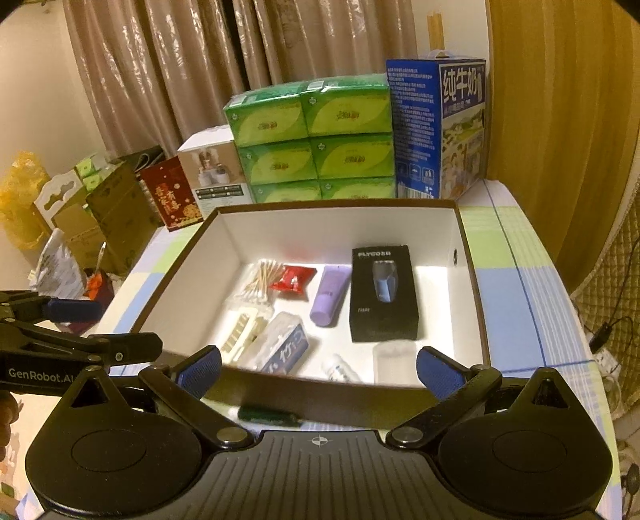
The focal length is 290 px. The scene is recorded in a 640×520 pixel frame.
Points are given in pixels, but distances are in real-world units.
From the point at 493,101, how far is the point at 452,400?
62.3 cm

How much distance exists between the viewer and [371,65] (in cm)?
103.8

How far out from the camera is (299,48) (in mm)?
1050

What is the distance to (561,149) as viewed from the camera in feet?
1.545

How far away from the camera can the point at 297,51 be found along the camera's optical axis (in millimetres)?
1065

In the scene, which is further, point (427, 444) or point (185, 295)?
point (185, 295)

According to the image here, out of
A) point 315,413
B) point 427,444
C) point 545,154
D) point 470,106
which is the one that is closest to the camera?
point 427,444

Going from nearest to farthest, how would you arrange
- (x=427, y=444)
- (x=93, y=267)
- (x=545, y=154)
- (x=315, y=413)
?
(x=427, y=444) < (x=315, y=413) < (x=545, y=154) < (x=93, y=267)

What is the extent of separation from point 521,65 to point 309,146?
47.1cm

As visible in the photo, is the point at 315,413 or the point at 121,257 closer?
the point at 315,413

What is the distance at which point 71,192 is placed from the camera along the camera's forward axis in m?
1.059

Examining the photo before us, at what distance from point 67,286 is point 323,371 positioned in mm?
1139

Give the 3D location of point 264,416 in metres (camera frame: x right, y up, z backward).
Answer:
(-0.058, -0.148, -0.290)

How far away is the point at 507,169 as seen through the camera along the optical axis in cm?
54.2

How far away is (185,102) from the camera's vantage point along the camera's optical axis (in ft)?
4.018

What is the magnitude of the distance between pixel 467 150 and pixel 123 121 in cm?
183.5

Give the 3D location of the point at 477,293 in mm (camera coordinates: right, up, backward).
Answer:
(140, -15, -240)

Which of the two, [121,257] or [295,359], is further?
[121,257]

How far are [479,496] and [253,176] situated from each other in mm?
547

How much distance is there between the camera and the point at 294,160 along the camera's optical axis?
480mm

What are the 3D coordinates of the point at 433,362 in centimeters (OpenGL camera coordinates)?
(4.7, -3.5, -11.2)

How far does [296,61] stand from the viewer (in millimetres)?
1100

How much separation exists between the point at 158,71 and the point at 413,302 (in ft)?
5.369
